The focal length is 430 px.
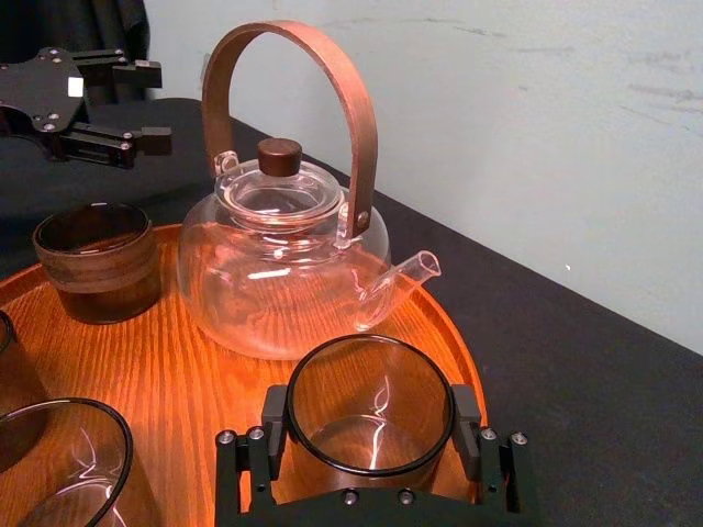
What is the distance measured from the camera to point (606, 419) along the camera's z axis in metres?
0.260

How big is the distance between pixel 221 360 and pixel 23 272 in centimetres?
17.1

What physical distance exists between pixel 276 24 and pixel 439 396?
0.194m

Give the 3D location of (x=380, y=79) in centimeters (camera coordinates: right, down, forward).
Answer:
(2.8, -20.4, 46.1)

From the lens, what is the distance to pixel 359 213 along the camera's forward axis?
238mm

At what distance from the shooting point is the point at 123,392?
0.250 metres

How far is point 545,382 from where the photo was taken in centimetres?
28.1

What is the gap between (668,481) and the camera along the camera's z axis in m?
0.230

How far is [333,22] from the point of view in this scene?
0.484m

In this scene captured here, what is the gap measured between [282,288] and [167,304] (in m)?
0.119

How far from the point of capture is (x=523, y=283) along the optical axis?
0.374 meters

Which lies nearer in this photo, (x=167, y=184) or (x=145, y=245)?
(x=145, y=245)

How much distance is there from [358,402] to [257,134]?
21.26 inches

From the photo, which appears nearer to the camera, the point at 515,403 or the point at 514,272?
the point at 515,403

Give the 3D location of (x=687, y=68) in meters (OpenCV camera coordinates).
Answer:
(0.212, -0.128, 0.273)

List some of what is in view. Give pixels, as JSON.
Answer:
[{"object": "glass", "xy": [370, 379]}]

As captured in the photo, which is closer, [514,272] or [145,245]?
[145,245]

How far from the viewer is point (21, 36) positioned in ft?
2.741
